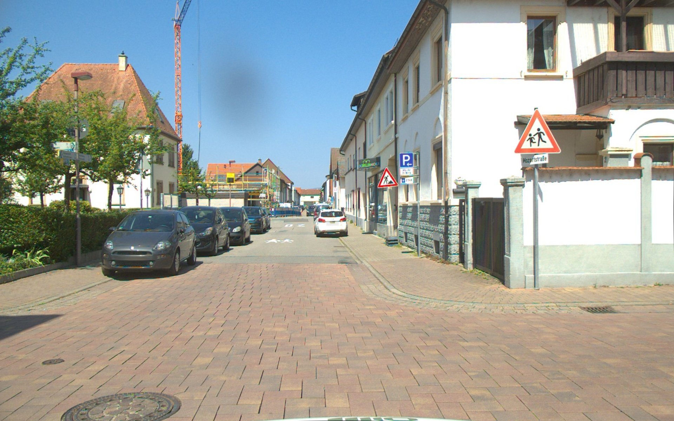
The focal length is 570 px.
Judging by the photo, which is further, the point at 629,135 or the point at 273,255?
the point at 273,255

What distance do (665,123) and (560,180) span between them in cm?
481

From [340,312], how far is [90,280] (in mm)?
6995

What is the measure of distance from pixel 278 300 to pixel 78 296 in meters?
3.99

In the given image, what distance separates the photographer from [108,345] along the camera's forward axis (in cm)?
634

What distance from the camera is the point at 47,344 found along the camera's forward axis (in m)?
6.58

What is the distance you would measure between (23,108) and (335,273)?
769cm

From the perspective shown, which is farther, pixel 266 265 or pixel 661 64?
pixel 266 265

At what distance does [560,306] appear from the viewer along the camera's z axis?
8.70 m

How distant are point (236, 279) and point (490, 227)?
5640mm

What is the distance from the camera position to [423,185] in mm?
17980

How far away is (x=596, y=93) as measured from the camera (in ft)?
44.2

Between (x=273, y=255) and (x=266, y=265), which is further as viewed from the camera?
(x=273, y=255)

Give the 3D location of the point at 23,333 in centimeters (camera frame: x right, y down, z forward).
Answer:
(-409, 155, 727)

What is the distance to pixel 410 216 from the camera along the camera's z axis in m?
20.2

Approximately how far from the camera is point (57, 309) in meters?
9.33

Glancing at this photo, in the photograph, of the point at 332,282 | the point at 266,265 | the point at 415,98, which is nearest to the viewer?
the point at 332,282

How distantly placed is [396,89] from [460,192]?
9912 mm

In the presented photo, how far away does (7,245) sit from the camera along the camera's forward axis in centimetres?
1281

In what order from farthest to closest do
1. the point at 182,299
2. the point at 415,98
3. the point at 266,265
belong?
the point at 415,98
the point at 266,265
the point at 182,299

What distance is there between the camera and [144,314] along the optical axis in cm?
842

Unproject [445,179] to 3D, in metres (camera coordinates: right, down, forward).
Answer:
(2.73, -0.70, 15.08)

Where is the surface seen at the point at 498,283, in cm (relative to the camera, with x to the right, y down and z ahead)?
(292, 136, 1059)
